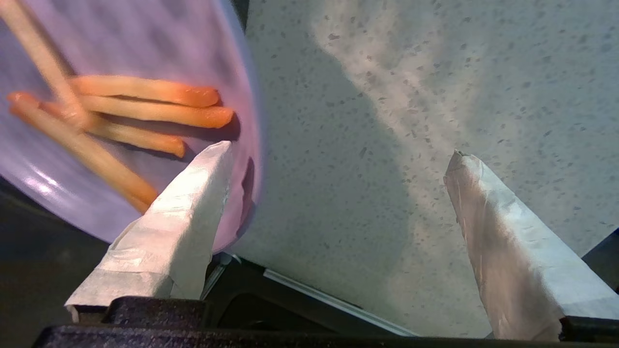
Is the separation between the desk at pixel 387,121 and the camera under 31cm?
Yes
Find the distance between the spot at pixel 542,182 and the camera.
17.8cm
Tell me which of the spot at pixel 515,134 and the spot at pixel 439,196 sits nearer to the lens.
The spot at pixel 515,134
